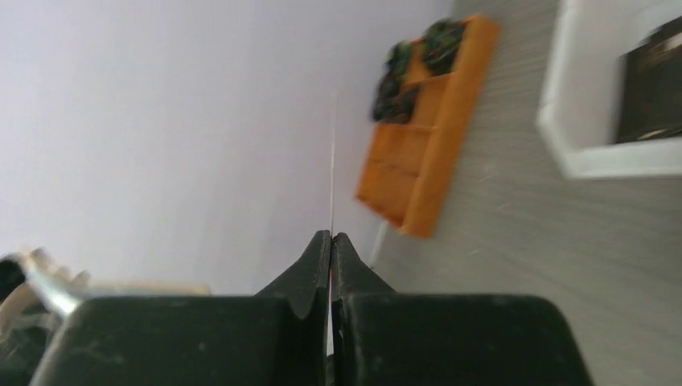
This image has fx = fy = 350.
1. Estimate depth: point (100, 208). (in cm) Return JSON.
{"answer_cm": 65.1}
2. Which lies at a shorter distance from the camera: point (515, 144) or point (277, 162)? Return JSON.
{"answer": "point (515, 144)"}
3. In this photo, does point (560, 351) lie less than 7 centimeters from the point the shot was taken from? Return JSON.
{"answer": true}
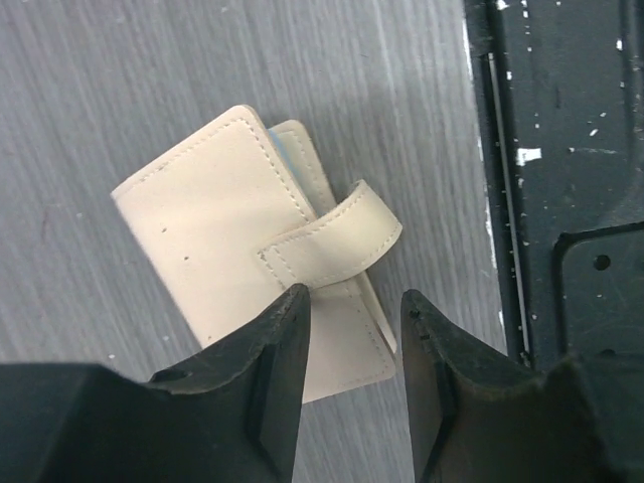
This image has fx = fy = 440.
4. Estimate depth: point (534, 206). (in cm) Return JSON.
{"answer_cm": 15.7}
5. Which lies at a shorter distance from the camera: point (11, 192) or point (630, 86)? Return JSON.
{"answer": "point (630, 86)"}
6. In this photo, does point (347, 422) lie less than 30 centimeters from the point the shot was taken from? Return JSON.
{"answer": true}
